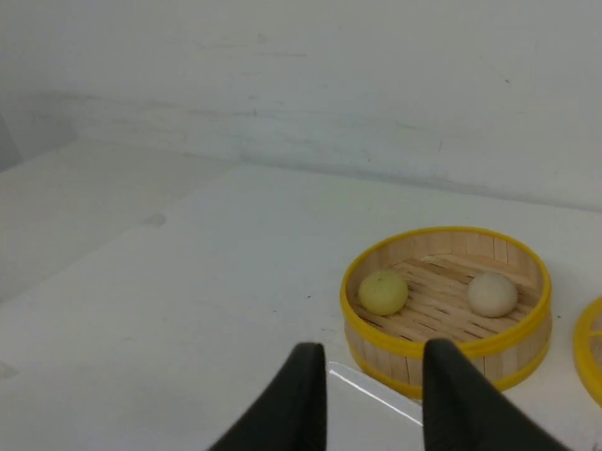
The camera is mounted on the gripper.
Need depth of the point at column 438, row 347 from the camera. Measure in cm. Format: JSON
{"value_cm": 10.7}

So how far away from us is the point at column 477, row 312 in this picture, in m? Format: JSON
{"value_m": 0.592}

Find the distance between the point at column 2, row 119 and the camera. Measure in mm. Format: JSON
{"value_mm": 1831}

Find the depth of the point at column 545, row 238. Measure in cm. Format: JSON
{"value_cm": 73.3}

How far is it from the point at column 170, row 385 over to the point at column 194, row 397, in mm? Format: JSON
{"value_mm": 39}

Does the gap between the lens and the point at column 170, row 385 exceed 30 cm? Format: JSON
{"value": true}

